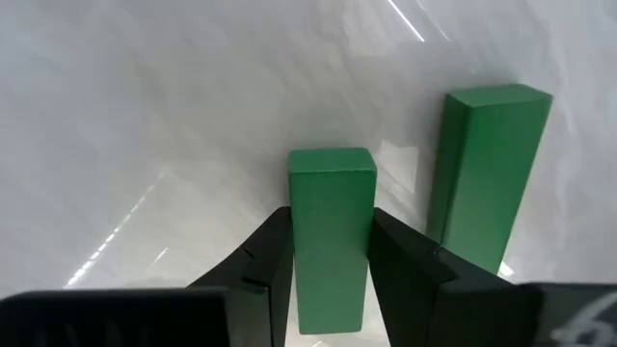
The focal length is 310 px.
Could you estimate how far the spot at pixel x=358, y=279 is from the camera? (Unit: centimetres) Depth: 10.7 centimetres.
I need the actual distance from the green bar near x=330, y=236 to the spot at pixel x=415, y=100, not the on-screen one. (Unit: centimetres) I'd say 5.3 centimetres.
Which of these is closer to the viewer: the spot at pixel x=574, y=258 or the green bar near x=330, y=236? The green bar near x=330, y=236, by the look of it.
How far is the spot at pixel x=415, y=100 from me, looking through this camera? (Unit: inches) I'd estimate 4.1 inches.
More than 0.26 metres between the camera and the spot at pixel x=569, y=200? no
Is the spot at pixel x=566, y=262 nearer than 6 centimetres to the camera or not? no
